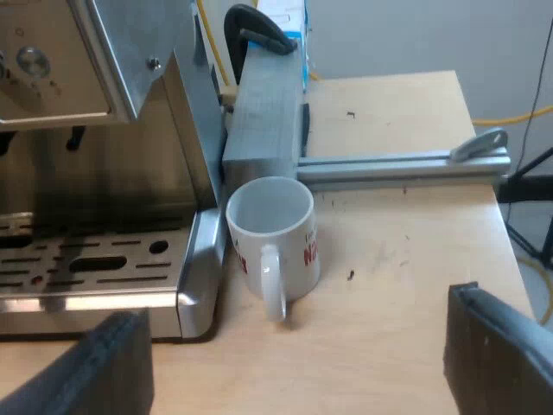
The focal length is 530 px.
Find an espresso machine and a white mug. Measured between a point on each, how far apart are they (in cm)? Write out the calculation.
Espresso machine: at (100, 172), depth ≈ 53.3 cm
White mug: at (271, 211), depth ≈ 52.3 cm
Gap across the image ≈ 17.6 cm
Depth gap = 53.3 − 52.3 = 1.0 cm
Total distance = √(gap across the image² + depth gap²) = √(17.6² + 1.0²) = 17.6 cm
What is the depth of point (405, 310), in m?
0.493
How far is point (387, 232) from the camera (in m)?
0.570
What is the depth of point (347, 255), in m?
0.551
